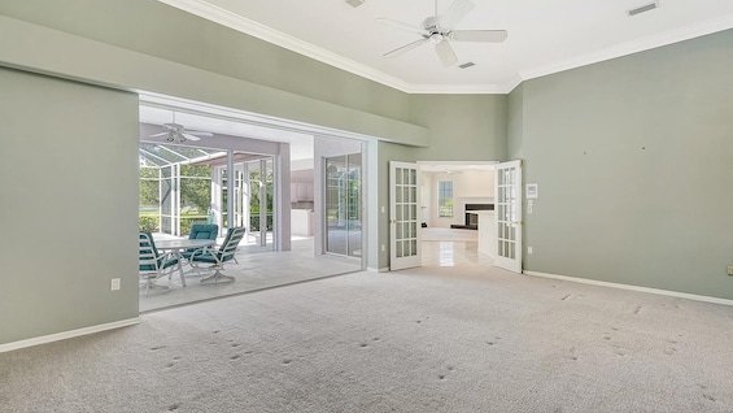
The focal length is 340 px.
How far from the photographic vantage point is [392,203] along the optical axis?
661cm

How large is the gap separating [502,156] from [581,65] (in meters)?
2.04

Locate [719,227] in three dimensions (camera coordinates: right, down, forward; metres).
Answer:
(4.53, 0.27, 4.16)

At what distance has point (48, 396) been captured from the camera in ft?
8.04

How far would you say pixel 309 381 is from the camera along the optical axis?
256cm

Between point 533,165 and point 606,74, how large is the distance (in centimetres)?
174

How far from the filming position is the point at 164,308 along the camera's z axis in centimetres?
433

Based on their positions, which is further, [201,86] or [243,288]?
[243,288]

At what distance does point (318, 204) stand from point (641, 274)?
6.56m

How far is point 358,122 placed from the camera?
5741 mm

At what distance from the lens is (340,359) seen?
2.89 metres

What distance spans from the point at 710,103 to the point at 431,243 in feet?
24.0

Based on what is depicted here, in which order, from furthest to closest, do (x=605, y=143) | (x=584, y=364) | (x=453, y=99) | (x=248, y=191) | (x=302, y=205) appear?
1. (x=302, y=205)
2. (x=248, y=191)
3. (x=453, y=99)
4. (x=605, y=143)
5. (x=584, y=364)

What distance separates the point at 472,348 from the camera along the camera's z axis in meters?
3.04

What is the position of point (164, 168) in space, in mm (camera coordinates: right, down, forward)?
(-6523, -1251, 11540)

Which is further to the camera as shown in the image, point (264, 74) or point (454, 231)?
point (454, 231)

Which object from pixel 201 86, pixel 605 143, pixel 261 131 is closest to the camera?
pixel 201 86

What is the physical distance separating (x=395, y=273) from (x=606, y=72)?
4754mm

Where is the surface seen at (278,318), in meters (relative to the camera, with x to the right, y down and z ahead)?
(-0.97, 1.25, 3.92)

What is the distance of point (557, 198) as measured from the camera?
569 cm

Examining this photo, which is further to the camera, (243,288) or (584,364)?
(243,288)

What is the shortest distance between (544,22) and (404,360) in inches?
173

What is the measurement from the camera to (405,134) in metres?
6.47
